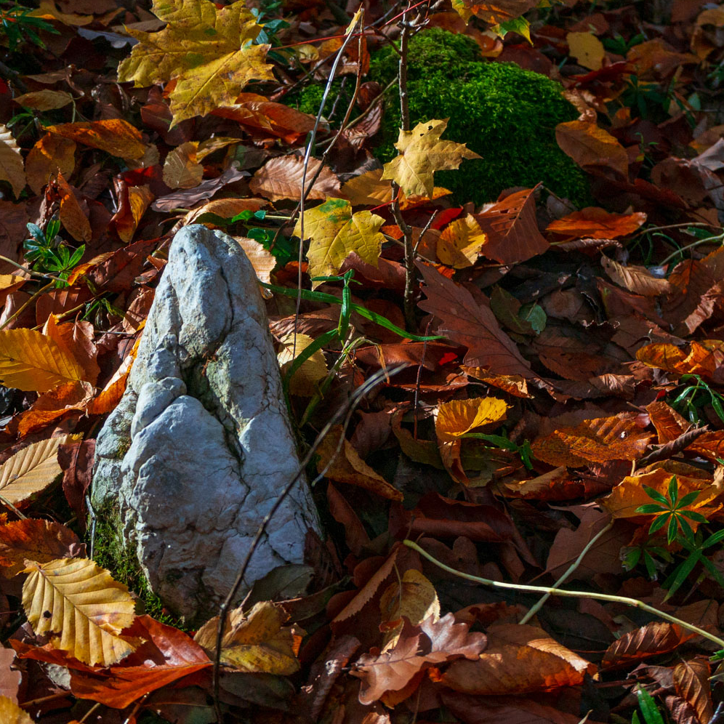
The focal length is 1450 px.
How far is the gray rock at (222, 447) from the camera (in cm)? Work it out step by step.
Edges: (177, 231), (262, 575)
True span ≈ 22.3 cm
Span in the image = √((262 - 177)² + (575 - 231)²) = 354 px
Distance from the camera = focal length · true span / span in the image = 1450 · 22.3 / 354 = 91.3 cm
